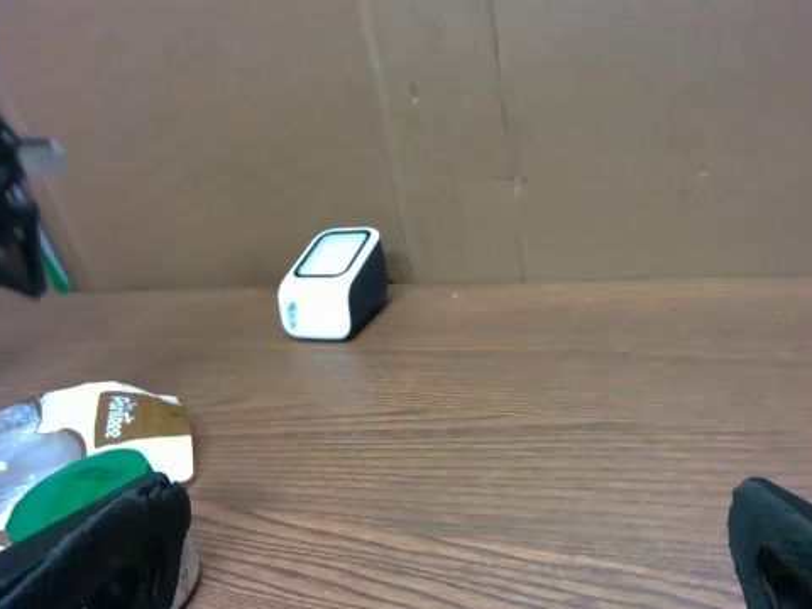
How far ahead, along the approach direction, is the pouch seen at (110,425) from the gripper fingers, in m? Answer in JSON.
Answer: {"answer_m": 0.259}
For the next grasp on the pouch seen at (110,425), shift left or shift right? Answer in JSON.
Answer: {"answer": "left"}
